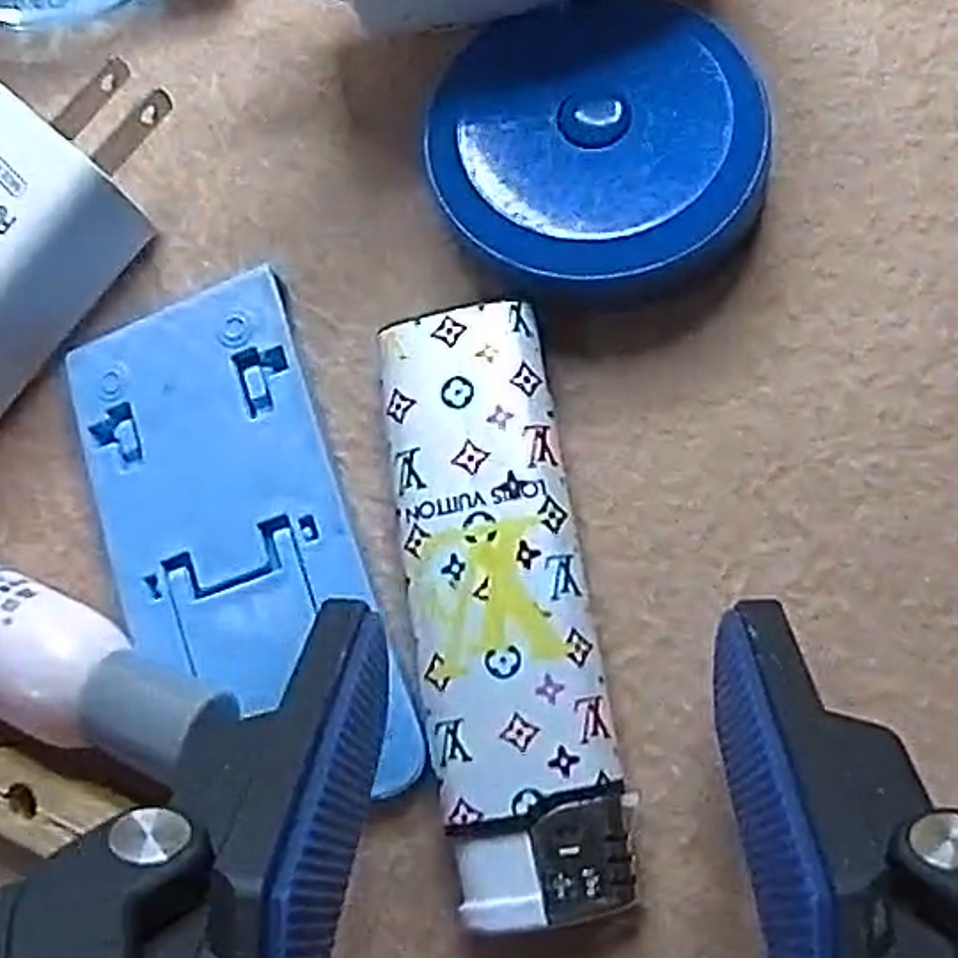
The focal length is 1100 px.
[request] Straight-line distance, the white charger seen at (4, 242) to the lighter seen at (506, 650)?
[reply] 9.5 centimeters
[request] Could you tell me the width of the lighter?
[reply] 2.2 centimeters
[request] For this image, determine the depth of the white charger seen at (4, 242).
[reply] 14.9 centimeters
